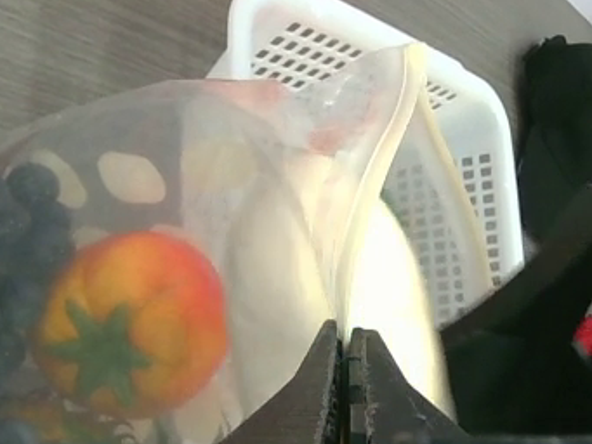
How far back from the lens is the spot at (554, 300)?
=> It's about 19.8 cm away.
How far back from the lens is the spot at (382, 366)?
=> It's about 11.1 cm away.
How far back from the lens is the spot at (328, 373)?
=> It's about 10.7 cm away.
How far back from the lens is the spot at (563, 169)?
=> It's about 72.5 cm away.
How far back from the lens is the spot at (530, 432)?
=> It's about 21.5 cm away.
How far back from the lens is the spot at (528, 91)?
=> It's about 76.8 cm away.
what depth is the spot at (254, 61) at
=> The depth is 40.9 cm.
